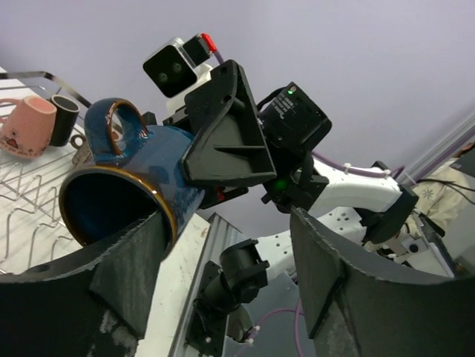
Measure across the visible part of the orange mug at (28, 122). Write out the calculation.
Real size ≈ 10.0 cm
Edge pixels: (28, 96), (28, 158)
Size in pixels = 158 - 96 = 62 px
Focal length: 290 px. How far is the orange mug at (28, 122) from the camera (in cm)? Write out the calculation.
Depth = focal length × real size / size in pixels = 290 × 10.0 / 62 = 46.8 cm
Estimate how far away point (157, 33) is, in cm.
65.2
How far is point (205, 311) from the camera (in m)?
0.512
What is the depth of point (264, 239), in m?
0.522
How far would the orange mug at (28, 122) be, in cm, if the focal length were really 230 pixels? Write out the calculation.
Depth = focal length × real size / size in pixels = 230 × 10.0 / 62 = 37.1 cm
